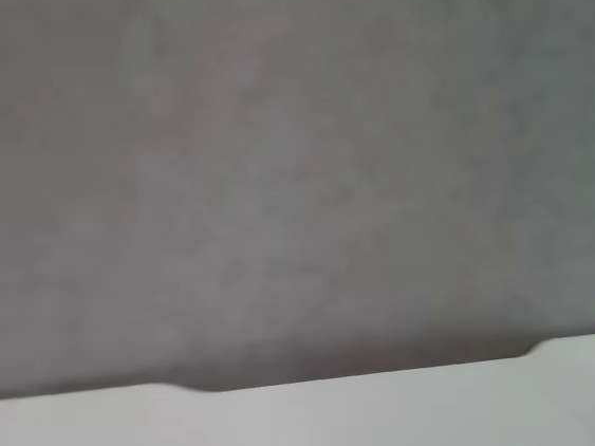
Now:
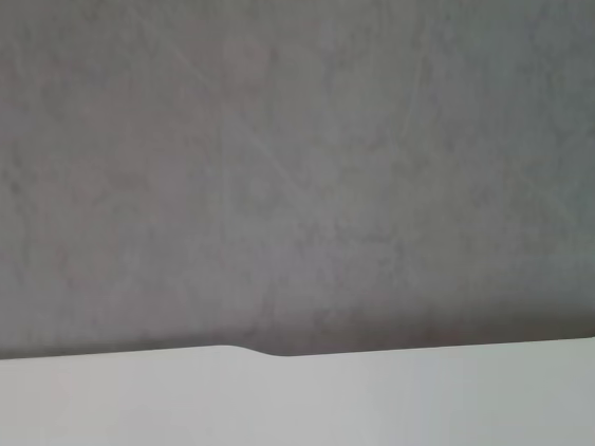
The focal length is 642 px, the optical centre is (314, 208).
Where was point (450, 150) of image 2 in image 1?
[369, 181]
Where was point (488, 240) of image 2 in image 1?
[411, 267]
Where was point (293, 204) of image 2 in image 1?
[214, 240]
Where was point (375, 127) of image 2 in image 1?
[294, 161]
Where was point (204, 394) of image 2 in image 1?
[126, 439]
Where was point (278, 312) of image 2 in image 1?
[204, 348]
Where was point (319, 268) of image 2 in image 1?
[245, 303]
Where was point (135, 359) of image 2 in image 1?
[55, 406]
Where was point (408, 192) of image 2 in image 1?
[330, 224]
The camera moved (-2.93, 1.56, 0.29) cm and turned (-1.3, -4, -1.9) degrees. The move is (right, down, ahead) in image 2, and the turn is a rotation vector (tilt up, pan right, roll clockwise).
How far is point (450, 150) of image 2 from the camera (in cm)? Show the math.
Same point in image 1: (369, 181)
Lens distortion: small
Corrected for the turn = (369, 181) rotated by (1.3, 4, 1.9) degrees = (416, 169)
Parallax in x = 416 - 450 = -34 px
Pixels from centre = 416 - 314 = 102 px
Depth = (focal length * move right - pixels from centre * move ahead) / parallax = (642 * (-2.93) - 102 * 0.29) / (-34) = (-1881.06 - 29.58) / (-34) = -1910.64 / (-34) = 56.2 cm
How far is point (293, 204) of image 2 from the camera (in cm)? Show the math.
Same point in image 1: (214, 240)
Lens distortion: small
Corrected for the turn = (214, 240) rotated by (1.3, 4, 1.9) degrees = (259, 223)
Parallax in x = 259 - 293 = -34 px
Pixels from centre = 259 - 314 = -55 px
Depth = (focal length * move right - pixels from centre * move ahead) / parallax = (642 * (-2.93) - (-55) * 0.29) / (-34) = (-1881.06 - (-15.95)) / (-34) = -1865.11 / (-34) = 54.9 cm
